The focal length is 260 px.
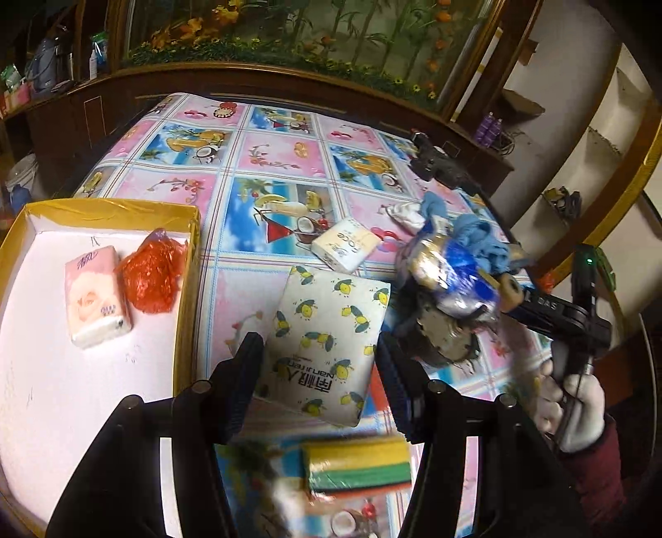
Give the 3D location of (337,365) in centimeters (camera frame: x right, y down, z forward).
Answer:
(0.8, 4.1, 10.7)

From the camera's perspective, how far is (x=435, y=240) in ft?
0.61

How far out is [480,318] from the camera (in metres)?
0.17

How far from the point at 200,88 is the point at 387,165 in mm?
1019

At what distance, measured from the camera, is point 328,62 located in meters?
0.92

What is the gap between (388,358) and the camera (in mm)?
98

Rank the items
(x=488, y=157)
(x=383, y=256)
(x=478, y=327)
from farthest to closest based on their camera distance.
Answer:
(x=488, y=157)
(x=383, y=256)
(x=478, y=327)

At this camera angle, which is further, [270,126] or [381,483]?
[270,126]

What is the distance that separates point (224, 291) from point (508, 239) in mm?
550

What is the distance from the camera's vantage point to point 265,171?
323mm

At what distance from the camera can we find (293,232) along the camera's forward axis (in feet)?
0.89

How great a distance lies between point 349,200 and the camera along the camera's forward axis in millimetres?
333

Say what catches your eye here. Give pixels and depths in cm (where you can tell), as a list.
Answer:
- lemon-print tissue pack [329, 339]: 11.3 cm
- blue cloth [475, 231]: 19.1 cm
- crumpled red plastic bag [151, 275]: 16.1 cm
- small cream tissue pack [346, 248]: 25.0 cm
- pink tissue pack [95, 294]
- yellow-rimmed tray [188, 265]: 16.4 cm

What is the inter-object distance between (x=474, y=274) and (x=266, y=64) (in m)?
1.24

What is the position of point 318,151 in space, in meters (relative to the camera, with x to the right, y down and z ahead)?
(0.000, -0.201, 0.394)

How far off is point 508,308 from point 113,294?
0.33 metres

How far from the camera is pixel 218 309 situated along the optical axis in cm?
19.7

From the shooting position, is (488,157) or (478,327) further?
(488,157)
